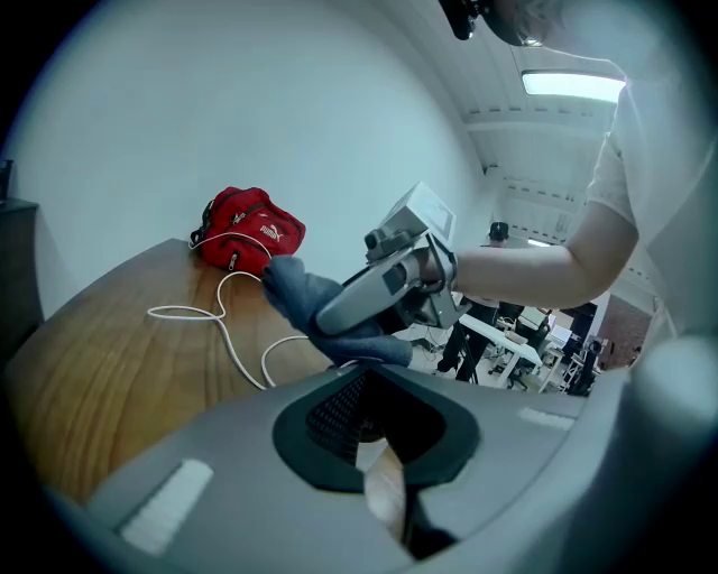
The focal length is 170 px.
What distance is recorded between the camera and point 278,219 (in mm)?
601

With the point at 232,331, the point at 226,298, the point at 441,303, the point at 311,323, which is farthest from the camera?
the point at 226,298

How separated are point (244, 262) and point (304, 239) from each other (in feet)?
1.424

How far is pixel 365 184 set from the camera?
943mm

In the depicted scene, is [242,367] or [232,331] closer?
[242,367]

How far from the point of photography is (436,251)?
14.5 cm

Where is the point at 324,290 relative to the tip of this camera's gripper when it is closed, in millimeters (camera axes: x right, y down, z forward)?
(-39, -48, 24)

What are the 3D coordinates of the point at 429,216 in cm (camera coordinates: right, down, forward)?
(6.3, -6.5, 15.3)

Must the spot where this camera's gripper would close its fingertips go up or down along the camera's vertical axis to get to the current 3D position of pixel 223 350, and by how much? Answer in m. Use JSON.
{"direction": "down", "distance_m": 0.041}

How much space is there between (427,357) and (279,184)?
2419mm

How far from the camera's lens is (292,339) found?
0.292 m

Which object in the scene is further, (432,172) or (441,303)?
(432,172)

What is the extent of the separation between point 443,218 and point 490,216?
2605 millimetres

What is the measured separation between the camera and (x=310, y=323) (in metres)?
0.119

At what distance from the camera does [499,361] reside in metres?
2.198

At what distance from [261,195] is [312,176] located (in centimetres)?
30.7

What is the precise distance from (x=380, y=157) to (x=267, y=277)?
45.64 inches

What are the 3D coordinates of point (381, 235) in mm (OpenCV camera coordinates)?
(21, -54, 188)

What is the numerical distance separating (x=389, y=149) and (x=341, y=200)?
51.4cm

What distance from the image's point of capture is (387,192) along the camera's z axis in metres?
1.064

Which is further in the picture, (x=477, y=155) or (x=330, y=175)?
(x=477, y=155)

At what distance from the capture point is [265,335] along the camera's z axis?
0.875 ft

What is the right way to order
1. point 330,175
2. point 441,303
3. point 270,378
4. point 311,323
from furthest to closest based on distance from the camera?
1. point 330,175
2. point 270,378
3. point 441,303
4. point 311,323

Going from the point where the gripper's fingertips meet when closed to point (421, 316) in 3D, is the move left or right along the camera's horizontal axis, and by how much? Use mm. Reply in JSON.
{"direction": "right", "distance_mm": 53}

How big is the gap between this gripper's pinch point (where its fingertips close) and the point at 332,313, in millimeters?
45

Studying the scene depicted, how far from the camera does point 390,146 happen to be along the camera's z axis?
93.9 centimetres

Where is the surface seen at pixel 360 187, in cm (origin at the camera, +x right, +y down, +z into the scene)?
(-1.9, -57.6, 93.7)
